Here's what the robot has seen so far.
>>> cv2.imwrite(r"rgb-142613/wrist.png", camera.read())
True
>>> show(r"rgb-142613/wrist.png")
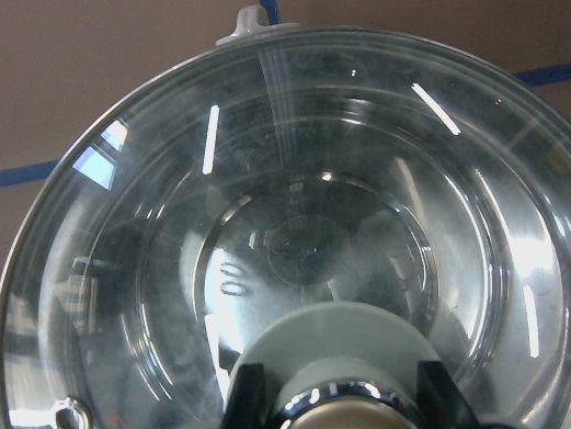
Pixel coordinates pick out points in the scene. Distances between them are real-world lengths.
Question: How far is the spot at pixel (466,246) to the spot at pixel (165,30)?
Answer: 8.3 in

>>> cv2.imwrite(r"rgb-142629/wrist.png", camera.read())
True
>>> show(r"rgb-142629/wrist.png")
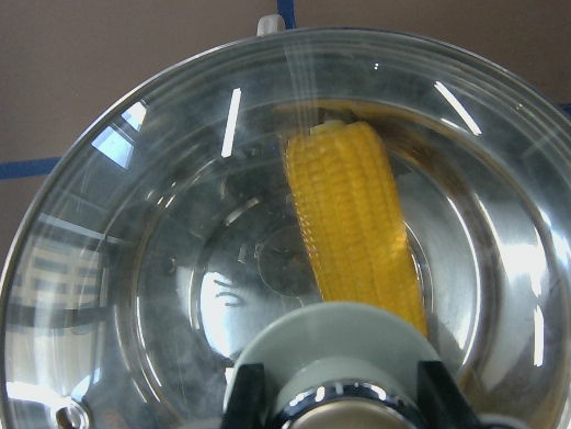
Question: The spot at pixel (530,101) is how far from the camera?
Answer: 7.1 in

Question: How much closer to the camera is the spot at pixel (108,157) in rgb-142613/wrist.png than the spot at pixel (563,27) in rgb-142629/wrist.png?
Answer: 4.7 in

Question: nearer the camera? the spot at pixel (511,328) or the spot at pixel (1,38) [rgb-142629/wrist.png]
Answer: the spot at pixel (511,328)

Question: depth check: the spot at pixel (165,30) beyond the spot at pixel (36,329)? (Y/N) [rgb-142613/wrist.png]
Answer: Y

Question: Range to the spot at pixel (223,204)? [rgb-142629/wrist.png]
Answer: 9.8 in

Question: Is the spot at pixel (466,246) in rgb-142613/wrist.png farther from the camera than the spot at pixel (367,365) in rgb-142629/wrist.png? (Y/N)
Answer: Y

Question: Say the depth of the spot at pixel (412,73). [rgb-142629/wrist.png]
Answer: 7.4 in

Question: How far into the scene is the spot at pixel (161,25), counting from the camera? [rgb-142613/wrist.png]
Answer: 11.8 in

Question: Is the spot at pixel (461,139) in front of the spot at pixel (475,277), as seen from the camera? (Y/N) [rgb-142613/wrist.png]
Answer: Y

